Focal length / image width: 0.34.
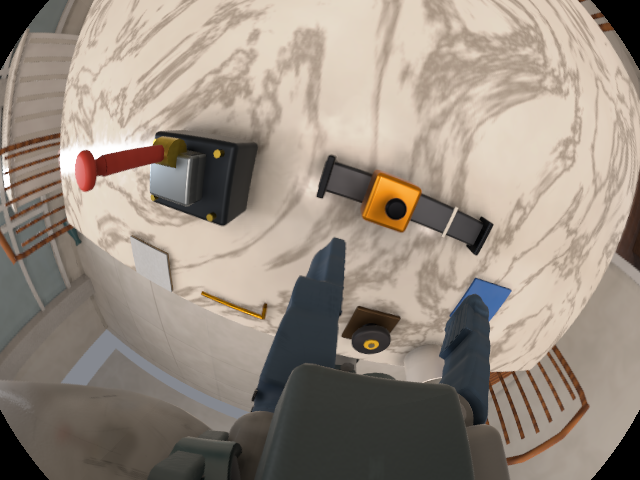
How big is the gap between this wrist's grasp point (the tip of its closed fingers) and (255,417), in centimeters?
12.1

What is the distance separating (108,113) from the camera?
219 mm

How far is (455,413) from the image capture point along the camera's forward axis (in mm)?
23

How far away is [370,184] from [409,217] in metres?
0.050

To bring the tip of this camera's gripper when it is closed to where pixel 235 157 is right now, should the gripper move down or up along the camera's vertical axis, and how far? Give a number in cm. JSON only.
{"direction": "up", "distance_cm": 9.3}

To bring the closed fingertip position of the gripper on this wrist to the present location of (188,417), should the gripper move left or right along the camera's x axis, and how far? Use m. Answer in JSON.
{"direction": "left", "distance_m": 0.049}

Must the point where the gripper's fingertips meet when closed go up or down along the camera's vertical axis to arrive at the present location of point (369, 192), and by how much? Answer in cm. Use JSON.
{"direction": "up", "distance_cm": 6.0}

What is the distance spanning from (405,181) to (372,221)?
50 millimetres

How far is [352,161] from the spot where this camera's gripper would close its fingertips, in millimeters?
131

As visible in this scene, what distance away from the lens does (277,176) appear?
0.247 meters

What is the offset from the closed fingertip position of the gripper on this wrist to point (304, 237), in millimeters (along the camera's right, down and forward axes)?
(-33, -17, 126)

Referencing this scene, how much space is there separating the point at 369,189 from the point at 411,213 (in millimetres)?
47

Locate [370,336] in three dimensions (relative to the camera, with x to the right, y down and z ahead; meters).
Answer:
(0.072, 0.138, 0.285)

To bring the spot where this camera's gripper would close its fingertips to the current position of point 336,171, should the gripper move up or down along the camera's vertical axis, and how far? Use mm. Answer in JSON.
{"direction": "up", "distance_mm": 86}

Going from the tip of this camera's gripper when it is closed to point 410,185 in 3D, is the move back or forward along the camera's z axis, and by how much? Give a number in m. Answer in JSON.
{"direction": "forward", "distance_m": 0.037}

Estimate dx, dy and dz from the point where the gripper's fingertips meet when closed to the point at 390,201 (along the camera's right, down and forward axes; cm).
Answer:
(4.7, -4.7, 2.9)

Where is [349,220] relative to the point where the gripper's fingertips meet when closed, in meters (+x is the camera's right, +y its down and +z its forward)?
(0.021, -0.038, 0.109)

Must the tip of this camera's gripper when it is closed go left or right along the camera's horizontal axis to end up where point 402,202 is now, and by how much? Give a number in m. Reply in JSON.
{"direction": "right", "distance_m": 0.057}

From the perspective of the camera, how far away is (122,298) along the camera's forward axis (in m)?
1.712

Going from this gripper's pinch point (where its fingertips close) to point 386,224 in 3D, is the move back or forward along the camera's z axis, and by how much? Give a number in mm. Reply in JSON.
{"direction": "forward", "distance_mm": 55}
